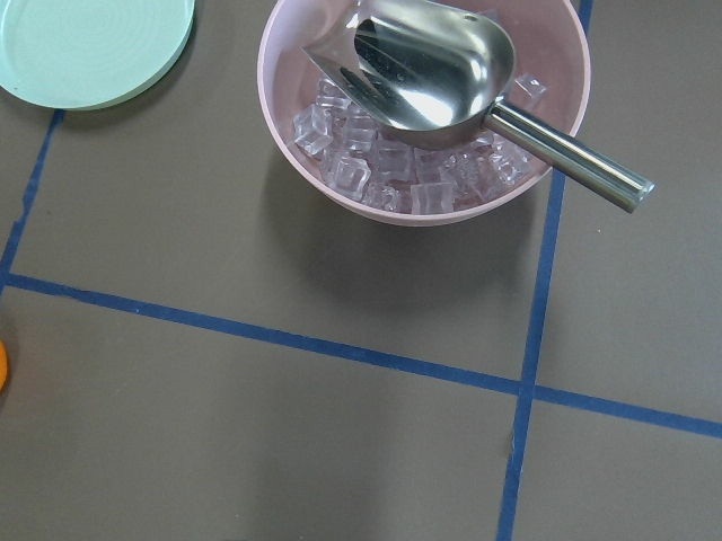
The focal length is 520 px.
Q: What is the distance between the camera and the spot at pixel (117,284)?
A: 39.1 cm
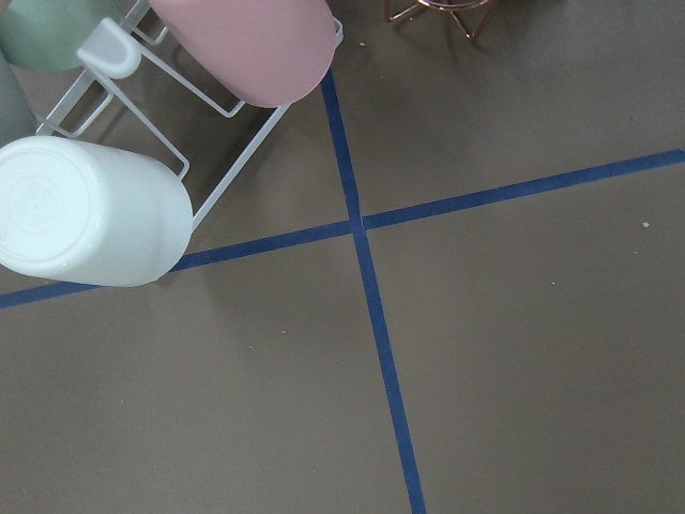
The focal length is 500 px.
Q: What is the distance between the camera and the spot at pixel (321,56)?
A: 27.9 cm
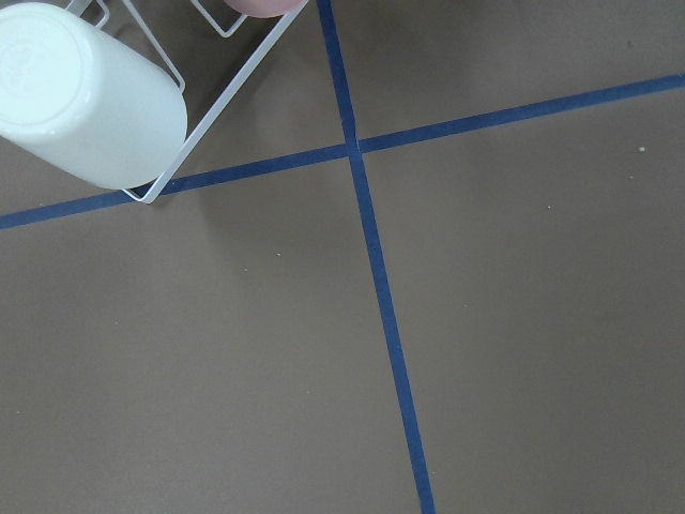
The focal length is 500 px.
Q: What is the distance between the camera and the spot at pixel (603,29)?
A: 35.0 cm
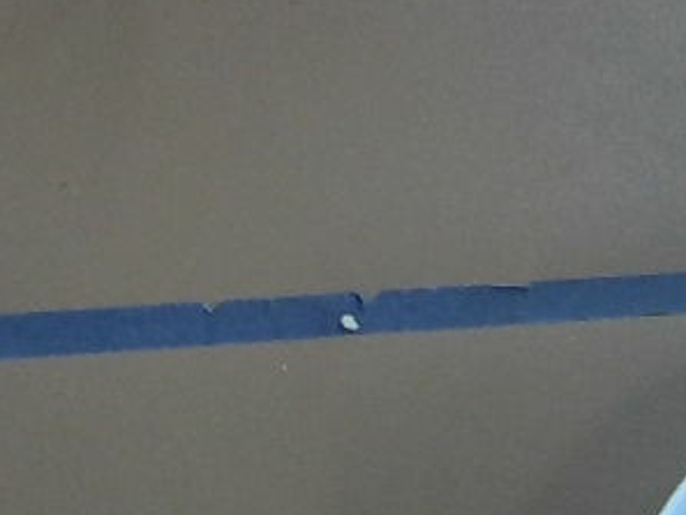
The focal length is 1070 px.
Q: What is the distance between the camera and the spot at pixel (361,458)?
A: 21.4 cm
